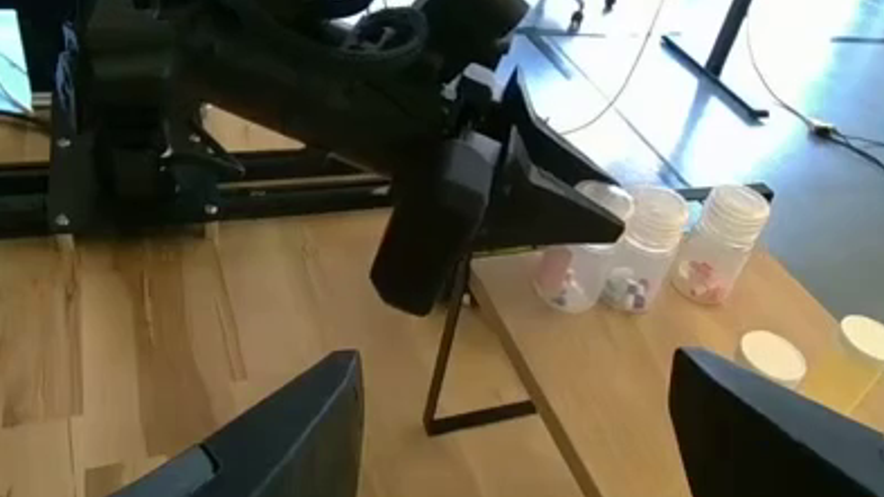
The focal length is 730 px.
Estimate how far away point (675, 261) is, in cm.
40.2
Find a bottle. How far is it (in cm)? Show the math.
Location: (718, 248)
Edges: (690, 298), (748, 189)
Size in pixels = √((748 - 690)² + (298 - 189)²) = 123 px
Actual size ≈ 6.6 cm
Distance = focal length × actual size / size in pixels = 730 × 6.6 / 123 = 39.2 cm
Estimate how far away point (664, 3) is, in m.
3.77
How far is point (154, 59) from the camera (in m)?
0.47
